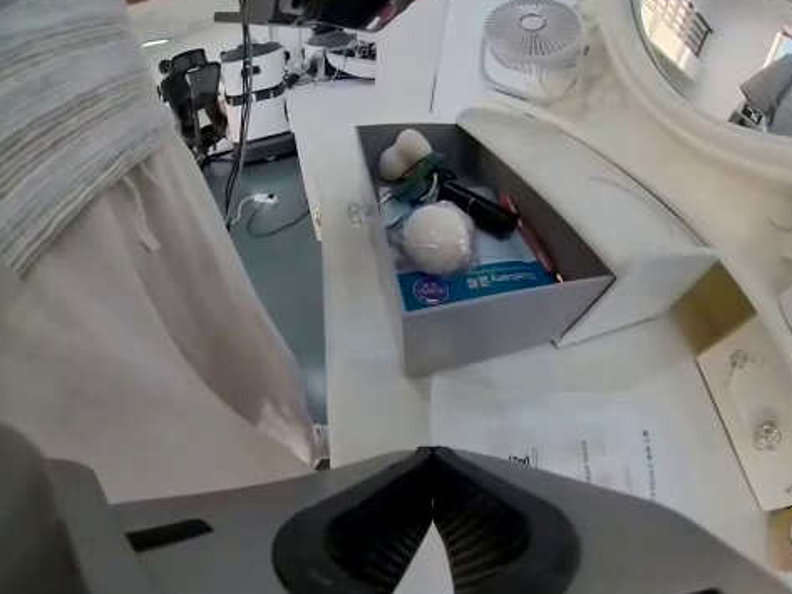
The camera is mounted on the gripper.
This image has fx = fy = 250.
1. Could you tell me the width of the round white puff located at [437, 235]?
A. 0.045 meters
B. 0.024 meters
A
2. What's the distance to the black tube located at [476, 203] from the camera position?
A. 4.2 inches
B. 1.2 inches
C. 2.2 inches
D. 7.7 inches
D
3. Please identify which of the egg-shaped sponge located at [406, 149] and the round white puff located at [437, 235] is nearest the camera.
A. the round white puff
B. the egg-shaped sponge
A
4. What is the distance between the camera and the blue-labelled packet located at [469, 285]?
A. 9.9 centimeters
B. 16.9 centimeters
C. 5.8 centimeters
B
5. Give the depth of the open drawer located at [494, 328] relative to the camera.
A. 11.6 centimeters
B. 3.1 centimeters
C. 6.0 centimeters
A
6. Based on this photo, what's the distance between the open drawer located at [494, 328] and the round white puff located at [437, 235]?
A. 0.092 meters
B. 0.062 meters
B
